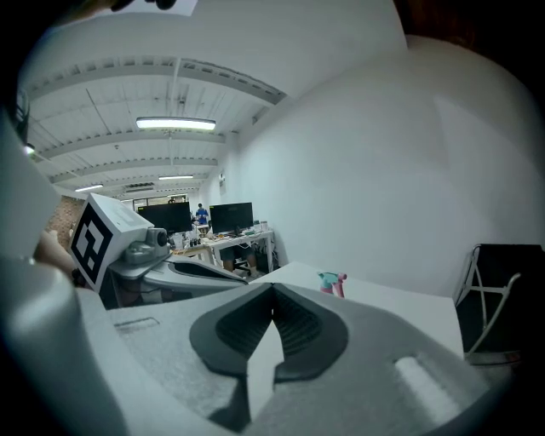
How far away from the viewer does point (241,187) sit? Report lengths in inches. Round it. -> 106
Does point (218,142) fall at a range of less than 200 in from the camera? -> yep
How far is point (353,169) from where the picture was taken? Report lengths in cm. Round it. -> 102
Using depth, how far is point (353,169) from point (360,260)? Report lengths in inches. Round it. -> 34
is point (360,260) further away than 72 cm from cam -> yep
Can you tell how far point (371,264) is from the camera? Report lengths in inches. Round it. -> 39
